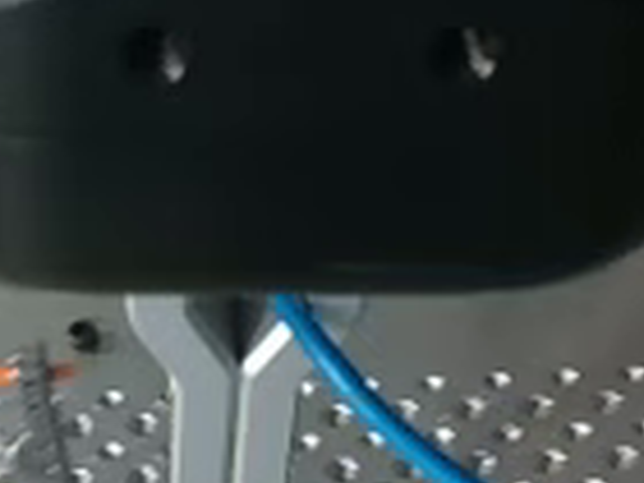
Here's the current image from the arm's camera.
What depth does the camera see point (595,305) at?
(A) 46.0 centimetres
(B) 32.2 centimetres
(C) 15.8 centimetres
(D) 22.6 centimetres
A
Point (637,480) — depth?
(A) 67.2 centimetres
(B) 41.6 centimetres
B
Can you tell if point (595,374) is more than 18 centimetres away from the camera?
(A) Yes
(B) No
A
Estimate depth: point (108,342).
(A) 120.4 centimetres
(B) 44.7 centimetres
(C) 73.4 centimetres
B
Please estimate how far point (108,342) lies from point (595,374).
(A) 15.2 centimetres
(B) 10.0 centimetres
A
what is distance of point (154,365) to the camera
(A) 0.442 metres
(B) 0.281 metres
A
